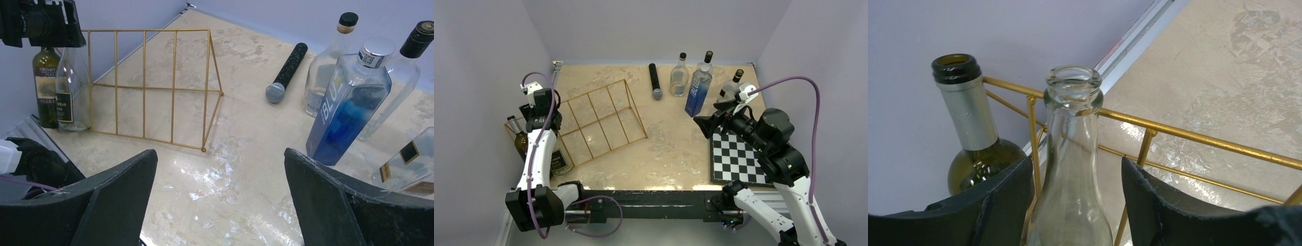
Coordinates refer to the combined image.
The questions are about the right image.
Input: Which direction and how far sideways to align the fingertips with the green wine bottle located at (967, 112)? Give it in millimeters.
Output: left: 74
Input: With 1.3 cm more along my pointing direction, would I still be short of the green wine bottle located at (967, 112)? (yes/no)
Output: yes
